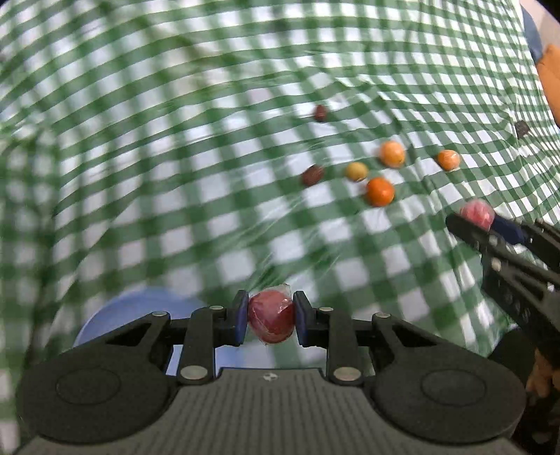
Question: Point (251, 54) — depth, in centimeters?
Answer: 37.6 cm

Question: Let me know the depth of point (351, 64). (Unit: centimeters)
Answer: 43.8 cm

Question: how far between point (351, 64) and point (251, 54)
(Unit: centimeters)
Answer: 21.2 cm

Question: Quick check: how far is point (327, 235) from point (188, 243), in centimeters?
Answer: 16.1 cm

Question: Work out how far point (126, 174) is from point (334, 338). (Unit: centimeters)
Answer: 37.5 cm

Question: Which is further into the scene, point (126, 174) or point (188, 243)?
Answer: point (126, 174)

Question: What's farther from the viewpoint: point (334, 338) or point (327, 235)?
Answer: point (327, 235)

